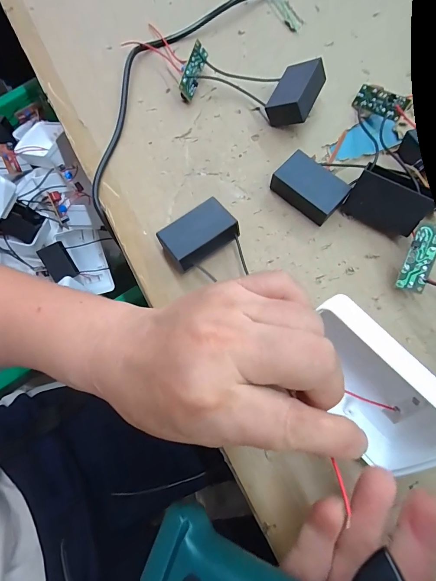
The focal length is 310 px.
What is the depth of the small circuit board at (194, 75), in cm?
25.5
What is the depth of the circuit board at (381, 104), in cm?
24.1
